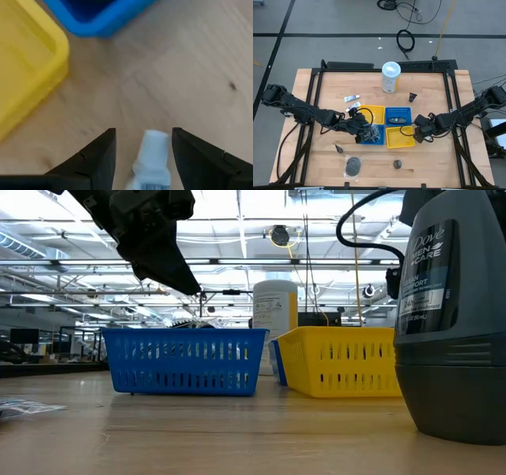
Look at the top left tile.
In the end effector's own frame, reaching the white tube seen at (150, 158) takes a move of 5 millimeters to the right, 18 millimeters down and 2 millimeters forward.
